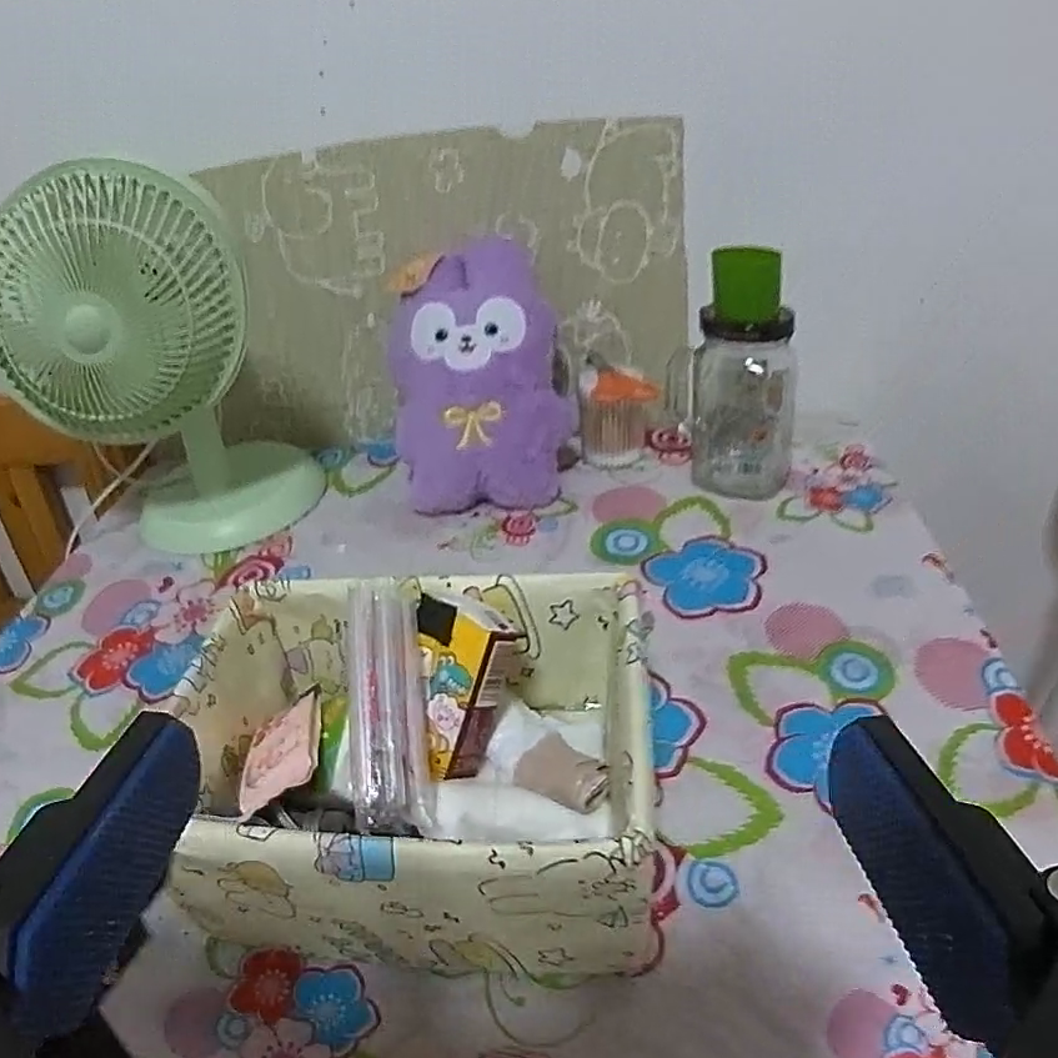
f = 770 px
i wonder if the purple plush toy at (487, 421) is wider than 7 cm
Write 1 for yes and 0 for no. 1
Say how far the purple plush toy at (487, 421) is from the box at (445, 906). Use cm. 39.0 cm
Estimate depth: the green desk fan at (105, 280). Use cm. 43.8 cm
